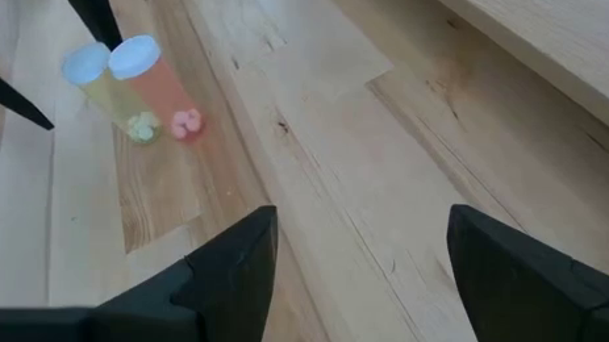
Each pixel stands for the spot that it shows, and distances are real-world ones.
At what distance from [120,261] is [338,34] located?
7.39 inches

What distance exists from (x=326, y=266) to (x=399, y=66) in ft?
0.412

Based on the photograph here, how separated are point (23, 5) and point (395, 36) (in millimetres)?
450

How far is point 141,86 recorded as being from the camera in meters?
0.231

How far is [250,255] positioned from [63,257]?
20.2cm

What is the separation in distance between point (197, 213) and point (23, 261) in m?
0.108

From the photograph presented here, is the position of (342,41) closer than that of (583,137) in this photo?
No

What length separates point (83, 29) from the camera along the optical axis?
0.402 meters

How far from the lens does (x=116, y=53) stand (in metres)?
0.228

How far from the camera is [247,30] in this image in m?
0.314

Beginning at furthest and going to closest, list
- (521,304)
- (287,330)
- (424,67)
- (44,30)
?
(44,30) > (424,67) > (287,330) > (521,304)

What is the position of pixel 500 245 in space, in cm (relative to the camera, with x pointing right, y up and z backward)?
(3.7, -1.4, -7.9)

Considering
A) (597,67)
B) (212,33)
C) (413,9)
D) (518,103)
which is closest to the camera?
(597,67)

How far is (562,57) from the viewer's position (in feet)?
0.505

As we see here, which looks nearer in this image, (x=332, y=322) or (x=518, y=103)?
(x=332, y=322)

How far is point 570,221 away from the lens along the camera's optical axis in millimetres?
163

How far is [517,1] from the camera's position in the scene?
0.582 feet

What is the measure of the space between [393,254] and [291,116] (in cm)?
10.6

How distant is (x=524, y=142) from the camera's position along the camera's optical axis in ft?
0.624

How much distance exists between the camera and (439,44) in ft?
0.802

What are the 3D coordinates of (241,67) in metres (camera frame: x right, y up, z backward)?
(-0.043, 0.071, -0.291)

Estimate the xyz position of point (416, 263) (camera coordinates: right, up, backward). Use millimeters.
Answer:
(46, -38, -175)

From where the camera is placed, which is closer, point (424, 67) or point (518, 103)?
point (518, 103)
